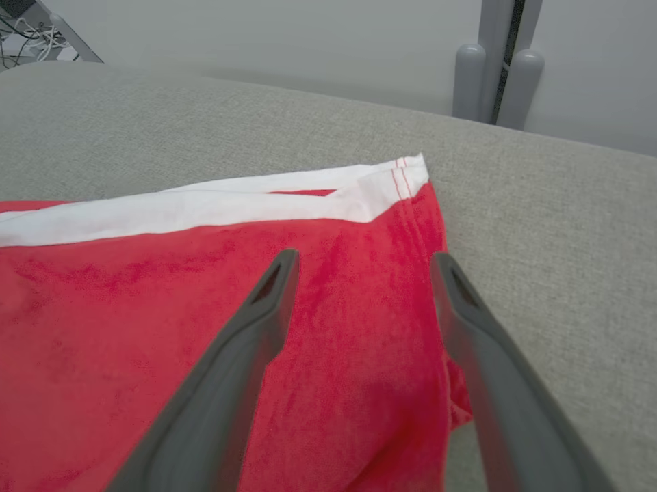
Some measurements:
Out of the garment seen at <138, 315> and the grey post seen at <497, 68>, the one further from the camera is the grey post.
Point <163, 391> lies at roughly 0.160 m from the camera.
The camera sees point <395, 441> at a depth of 0.130 m.
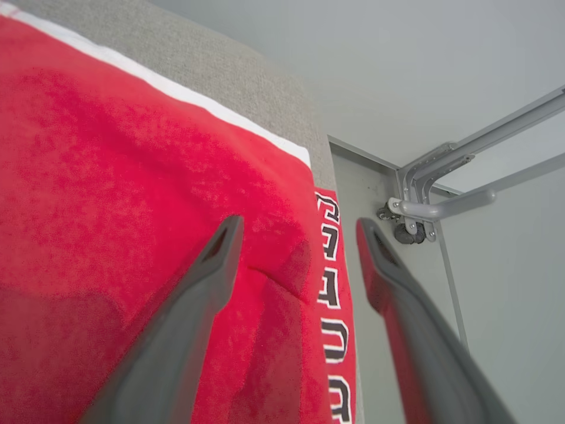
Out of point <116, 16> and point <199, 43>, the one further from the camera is point <199, 43>.
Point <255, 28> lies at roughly 0.500 m from the camera.
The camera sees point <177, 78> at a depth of 0.205 m.
